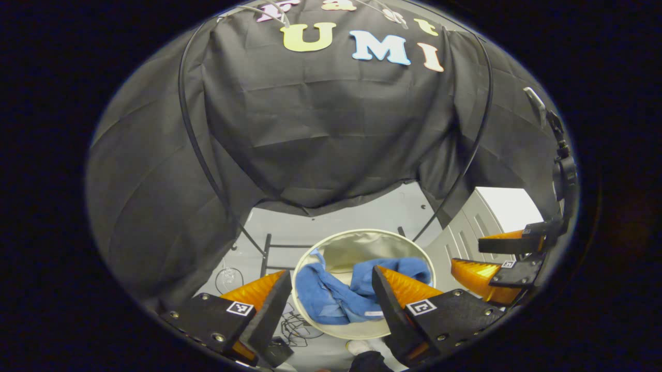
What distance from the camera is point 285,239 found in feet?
3.573

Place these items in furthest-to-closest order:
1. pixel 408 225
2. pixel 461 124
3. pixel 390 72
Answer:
pixel 408 225, pixel 461 124, pixel 390 72

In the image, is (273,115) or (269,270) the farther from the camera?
(269,270)

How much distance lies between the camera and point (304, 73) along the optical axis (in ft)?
1.943

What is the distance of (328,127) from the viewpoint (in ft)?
2.741

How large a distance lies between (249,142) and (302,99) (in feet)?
1.316

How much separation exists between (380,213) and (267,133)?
999mm

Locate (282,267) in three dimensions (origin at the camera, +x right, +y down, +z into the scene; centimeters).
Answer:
(-31.2, 59.9, 95.2)

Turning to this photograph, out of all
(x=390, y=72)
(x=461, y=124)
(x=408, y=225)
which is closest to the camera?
(x=390, y=72)

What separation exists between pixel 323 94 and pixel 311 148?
353 mm

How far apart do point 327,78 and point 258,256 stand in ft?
4.292

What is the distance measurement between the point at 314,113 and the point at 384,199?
913mm

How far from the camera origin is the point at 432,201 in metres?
1.233

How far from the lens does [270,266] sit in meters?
0.952

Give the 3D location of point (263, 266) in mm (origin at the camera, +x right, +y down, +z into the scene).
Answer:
(-450, 610, 945)

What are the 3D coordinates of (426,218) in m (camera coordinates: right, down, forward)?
(0.779, 0.277, 1.151)

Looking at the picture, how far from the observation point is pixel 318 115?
2.551 ft

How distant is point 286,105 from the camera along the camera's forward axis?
2.338 ft

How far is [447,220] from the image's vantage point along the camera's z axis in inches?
41.90

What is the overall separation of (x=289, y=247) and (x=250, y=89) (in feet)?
3.661

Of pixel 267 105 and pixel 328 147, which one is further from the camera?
pixel 328 147

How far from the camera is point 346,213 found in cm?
121.6

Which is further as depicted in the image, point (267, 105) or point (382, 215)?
point (382, 215)
